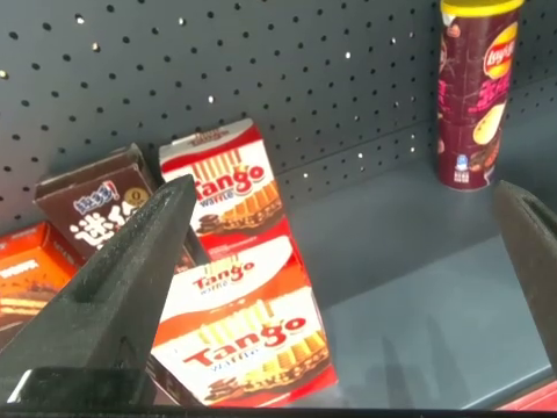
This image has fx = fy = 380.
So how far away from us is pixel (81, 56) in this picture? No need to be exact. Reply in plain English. It's roughly 331 millimeters from the lens.
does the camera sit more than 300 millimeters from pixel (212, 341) no
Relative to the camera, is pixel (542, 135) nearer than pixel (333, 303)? no
